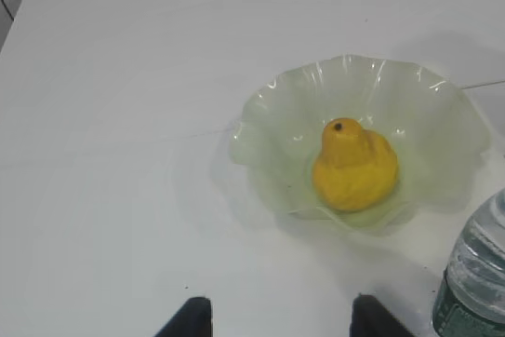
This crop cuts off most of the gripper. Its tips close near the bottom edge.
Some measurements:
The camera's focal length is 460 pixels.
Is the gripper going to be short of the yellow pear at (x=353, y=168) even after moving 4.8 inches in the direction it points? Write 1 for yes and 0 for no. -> 1
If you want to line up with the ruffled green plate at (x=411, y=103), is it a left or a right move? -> Right
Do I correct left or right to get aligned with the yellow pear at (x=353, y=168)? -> Right
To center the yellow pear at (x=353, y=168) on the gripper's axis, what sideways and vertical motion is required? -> 62 millimetres to the right, 29 millimetres down
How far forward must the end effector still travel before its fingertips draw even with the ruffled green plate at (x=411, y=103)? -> Roughly 356 millimetres
